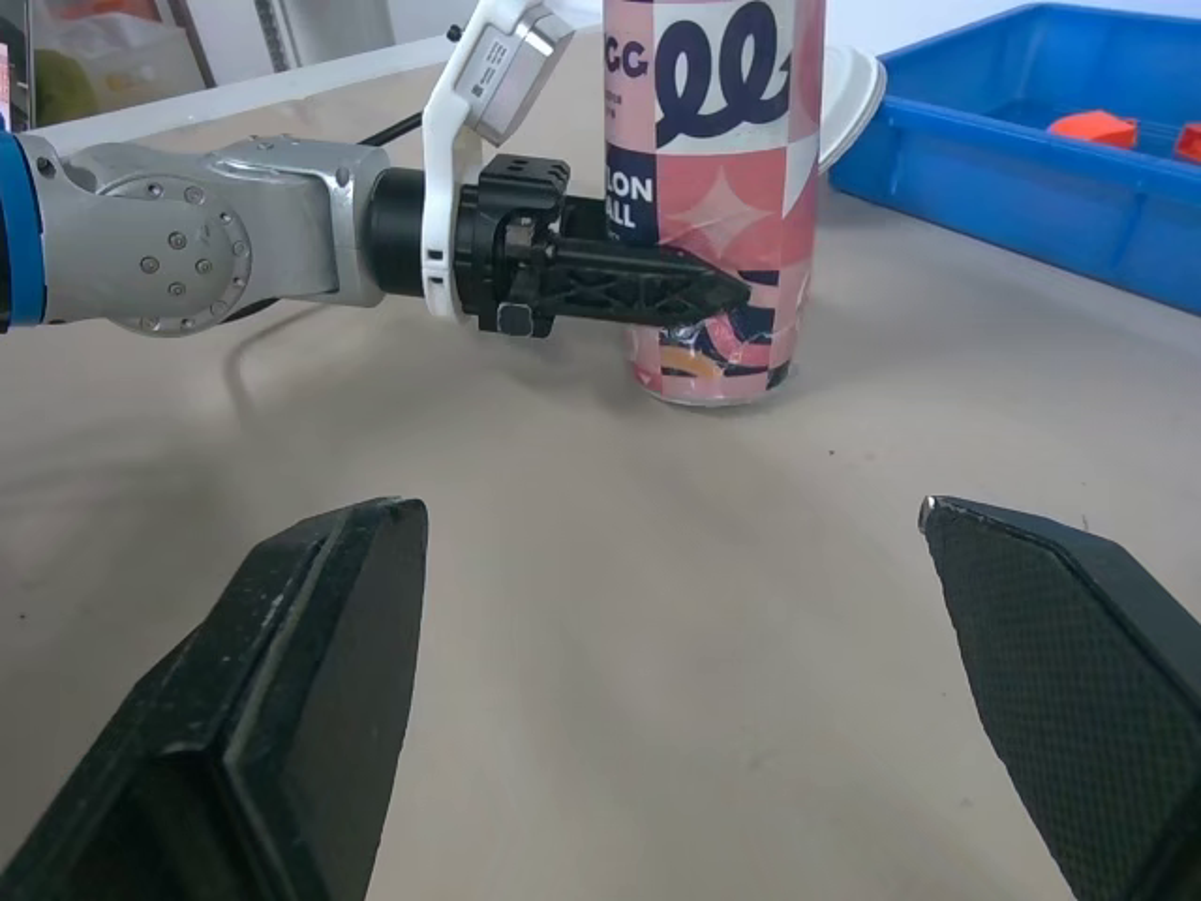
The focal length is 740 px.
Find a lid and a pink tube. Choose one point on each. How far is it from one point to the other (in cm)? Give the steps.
Lid: at (852, 79), depth ≈ 35.2 cm
Pink tube: at (710, 79), depth ≈ 20.8 cm
Gap across the image ≈ 11.7 cm
Depth gap = 35.2 - 20.8 = 14.4 cm
Straight-line distance = √(gap across the image² + depth gap²) = √(11.7² + 14.4²) = 18.6 cm
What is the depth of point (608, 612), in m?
0.206
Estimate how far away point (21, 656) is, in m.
0.206
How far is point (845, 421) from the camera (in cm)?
26.7
